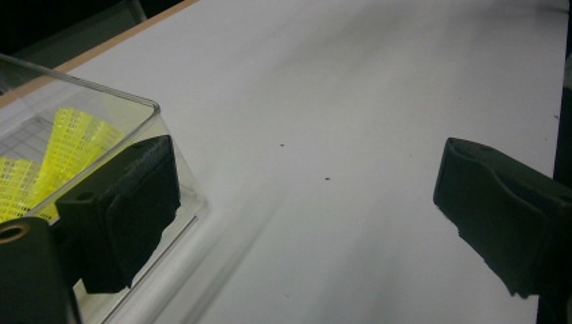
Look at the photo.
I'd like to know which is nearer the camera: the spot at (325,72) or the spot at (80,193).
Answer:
the spot at (80,193)
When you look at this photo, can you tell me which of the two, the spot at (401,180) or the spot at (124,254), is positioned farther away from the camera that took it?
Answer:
The spot at (401,180), by depth.
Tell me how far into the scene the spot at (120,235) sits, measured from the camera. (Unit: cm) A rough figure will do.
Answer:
The camera is 7 centimeters from the spot at (120,235).
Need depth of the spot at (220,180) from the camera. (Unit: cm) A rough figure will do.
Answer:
Its depth is about 21 centimeters.
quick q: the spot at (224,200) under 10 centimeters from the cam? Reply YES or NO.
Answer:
NO
